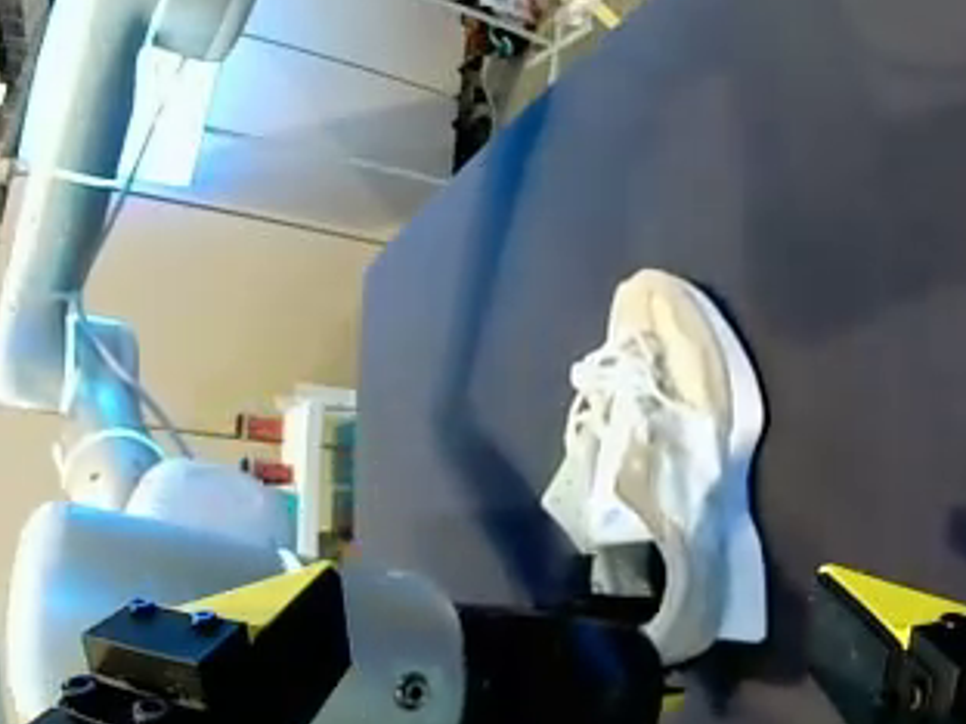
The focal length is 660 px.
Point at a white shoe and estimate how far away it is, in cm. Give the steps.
Position in the image: (664, 425)
Endpoints: (558, 468), (747, 465)
Size in the image = √((747 − 558)² + (468 − 465)²) = 189 px
Real size ≈ 12.4 cm
Distance from the camera = focal length × real size ÷ size in the image = 660 × 12.4 ÷ 189 = 43.3 cm
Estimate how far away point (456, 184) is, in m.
0.963
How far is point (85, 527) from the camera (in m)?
0.192
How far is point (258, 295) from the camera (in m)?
2.157
